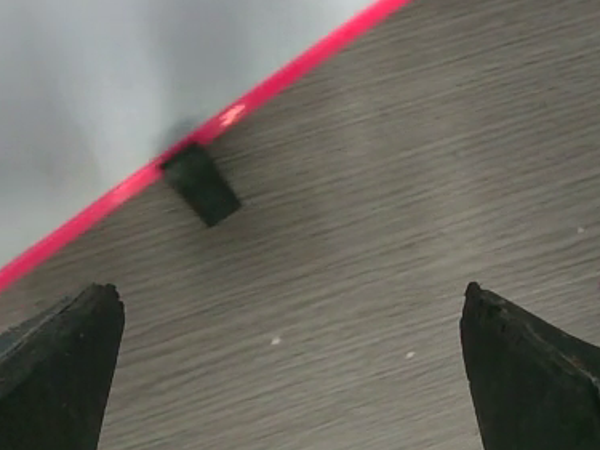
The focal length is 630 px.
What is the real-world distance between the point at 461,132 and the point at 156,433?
0.495ft

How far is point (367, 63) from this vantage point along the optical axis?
20.6 centimetres

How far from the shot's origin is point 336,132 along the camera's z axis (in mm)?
210

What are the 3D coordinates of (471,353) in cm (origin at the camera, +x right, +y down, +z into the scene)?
(3.8, 2.8, 13.9)

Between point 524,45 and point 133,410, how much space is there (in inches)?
7.26

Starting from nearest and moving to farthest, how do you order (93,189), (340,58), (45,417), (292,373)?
(45,417) < (93,189) < (340,58) < (292,373)

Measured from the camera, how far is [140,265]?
21.1cm

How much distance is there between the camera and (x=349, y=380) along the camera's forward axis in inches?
9.00

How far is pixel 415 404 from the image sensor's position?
0.23 m

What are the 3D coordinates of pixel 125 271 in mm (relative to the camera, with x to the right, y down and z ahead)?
(-58, 16, 210)

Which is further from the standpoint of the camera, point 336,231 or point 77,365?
point 336,231

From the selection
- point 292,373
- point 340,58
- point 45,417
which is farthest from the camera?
point 292,373

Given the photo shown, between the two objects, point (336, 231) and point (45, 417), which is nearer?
point (45, 417)

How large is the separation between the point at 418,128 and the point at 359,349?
0.266ft

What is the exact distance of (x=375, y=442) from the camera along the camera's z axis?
235 mm

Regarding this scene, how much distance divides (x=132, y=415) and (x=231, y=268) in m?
0.06

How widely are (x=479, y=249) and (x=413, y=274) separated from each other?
2.5cm

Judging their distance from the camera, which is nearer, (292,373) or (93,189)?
(93,189)

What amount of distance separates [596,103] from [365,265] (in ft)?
0.32

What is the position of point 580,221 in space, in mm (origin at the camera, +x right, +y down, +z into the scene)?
(102, -1, 227)

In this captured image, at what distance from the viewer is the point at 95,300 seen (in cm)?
13.7

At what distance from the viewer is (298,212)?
21.3cm

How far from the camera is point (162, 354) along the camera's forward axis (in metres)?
0.22
